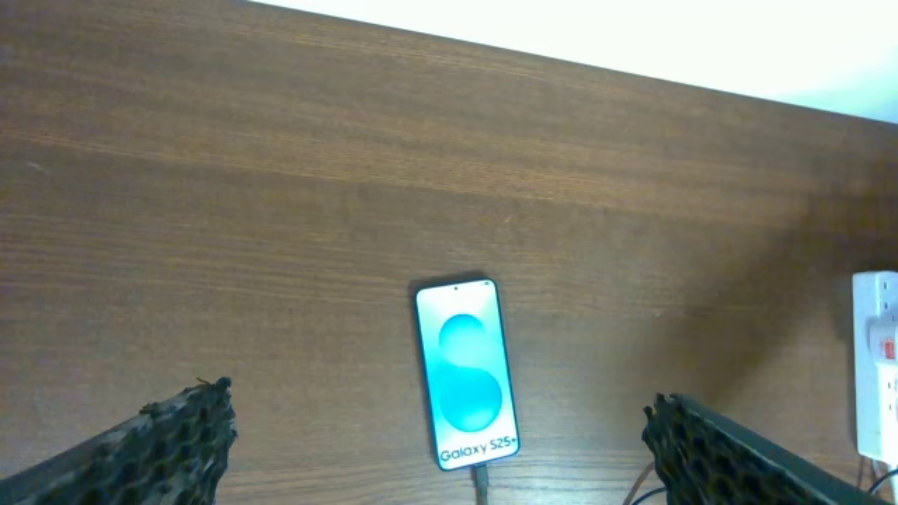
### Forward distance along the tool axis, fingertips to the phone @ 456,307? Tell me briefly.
Roughly 0.265 m.

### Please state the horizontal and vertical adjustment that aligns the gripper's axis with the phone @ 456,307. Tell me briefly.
It's 0.006 m right and 0.145 m down.

